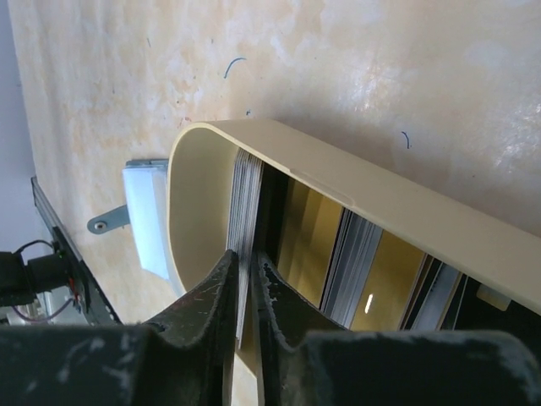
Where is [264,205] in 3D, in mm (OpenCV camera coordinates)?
(-3, 1, 154)

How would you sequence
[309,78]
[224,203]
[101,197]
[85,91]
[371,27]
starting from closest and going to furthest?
1. [371,27]
2. [309,78]
3. [224,203]
4. [85,91]
5. [101,197]

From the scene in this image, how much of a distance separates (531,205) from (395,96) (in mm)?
56

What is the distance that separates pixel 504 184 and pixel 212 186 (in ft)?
0.442

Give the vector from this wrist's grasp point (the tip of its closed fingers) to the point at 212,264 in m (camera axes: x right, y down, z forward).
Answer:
(-0.023, 0.014, 0.062)

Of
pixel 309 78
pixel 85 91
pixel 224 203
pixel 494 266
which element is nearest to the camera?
pixel 494 266

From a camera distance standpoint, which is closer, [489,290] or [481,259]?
[481,259]

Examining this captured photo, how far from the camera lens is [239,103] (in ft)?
0.656

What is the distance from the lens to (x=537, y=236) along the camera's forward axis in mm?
104

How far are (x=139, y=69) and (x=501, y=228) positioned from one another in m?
0.271

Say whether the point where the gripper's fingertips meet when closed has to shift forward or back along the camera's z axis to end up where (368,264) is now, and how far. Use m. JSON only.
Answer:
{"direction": "back", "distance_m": 0.018}

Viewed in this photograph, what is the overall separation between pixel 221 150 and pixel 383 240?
3.86 inches

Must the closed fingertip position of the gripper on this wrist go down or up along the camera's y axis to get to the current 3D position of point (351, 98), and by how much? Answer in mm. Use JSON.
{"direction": "up", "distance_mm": 63}

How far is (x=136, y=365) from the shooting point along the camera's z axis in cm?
3.1

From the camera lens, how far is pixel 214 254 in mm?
213

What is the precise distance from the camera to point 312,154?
5.29 inches

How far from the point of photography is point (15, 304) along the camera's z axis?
57.1 cm

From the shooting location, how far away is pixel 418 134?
13.0 cm

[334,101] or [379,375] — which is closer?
[379,375]

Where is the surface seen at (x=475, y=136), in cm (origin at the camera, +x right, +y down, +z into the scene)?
(6.4, -2.1, 11.7)

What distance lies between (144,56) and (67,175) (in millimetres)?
359

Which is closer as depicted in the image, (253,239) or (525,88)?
(525,88)

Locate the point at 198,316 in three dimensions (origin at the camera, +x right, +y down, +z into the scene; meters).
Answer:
(-0.016, 0.025, 0.080)

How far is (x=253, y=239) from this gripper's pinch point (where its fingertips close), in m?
0.008

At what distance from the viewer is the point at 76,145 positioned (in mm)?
474

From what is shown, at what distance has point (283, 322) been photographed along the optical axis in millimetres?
77

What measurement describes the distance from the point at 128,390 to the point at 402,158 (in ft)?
0.415
